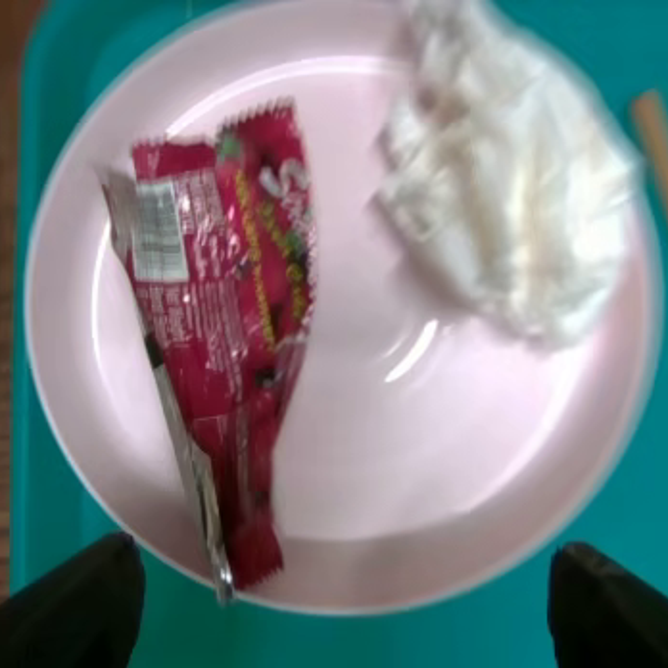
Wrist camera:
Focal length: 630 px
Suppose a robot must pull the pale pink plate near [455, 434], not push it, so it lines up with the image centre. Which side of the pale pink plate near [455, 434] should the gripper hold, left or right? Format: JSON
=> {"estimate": "left"}
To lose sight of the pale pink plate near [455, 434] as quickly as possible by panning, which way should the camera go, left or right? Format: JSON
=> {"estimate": "left"}
